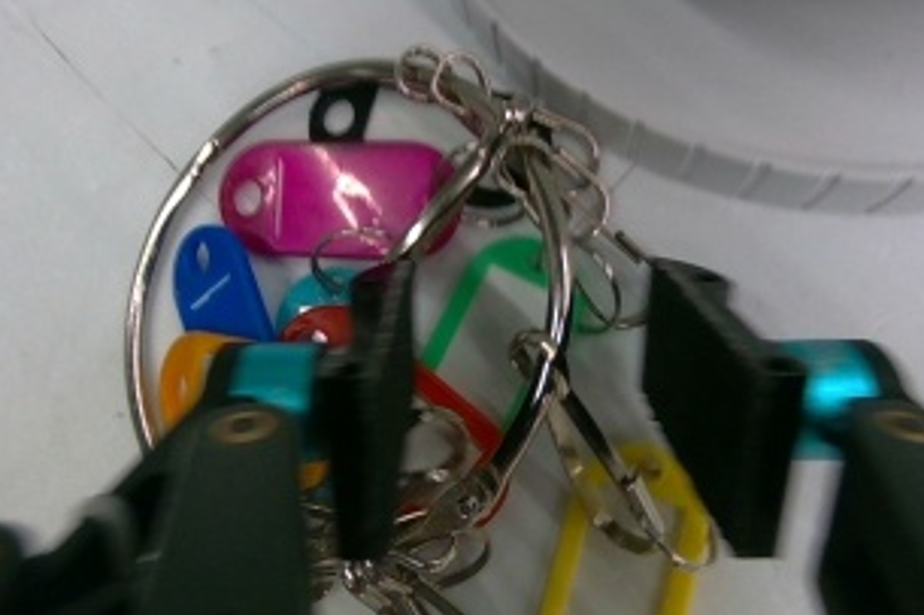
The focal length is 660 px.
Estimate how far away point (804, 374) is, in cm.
6.6
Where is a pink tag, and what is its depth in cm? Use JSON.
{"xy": [322, 198], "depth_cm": 12.0}
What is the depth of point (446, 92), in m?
0.109
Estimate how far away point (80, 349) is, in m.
0.130
